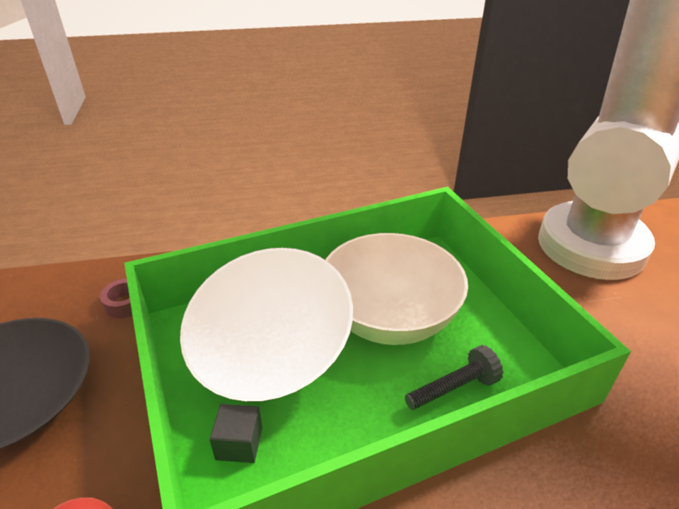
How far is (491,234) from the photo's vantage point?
0.592m

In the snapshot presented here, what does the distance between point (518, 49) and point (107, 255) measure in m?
1.782

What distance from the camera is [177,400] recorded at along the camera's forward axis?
49.9 cm

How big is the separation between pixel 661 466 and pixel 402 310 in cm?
27.8

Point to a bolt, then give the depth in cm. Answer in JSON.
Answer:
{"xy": [476, 369], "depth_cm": 49.8}

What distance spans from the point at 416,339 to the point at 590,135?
11.66 inches

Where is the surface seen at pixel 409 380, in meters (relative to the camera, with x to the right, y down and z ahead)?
(0.070, 0.127, 0.519)

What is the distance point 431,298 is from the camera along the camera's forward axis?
0.592 meters

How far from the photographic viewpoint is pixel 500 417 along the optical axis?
1.406 feet

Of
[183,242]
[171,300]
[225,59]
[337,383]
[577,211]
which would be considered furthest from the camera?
[225,59]

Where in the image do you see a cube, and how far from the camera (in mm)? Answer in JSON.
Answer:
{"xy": [236, 433], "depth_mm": 433}

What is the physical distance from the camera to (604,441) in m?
0.470

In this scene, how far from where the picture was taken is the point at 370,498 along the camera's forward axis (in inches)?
16.58

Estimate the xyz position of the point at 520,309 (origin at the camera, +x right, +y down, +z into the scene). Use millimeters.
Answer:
(202, 61, 577)

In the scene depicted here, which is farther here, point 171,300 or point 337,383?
point 171,300

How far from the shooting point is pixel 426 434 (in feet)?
1.292

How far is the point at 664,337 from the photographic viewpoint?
56.9 cm

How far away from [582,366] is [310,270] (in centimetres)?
26.8

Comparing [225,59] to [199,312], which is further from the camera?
[225,59]
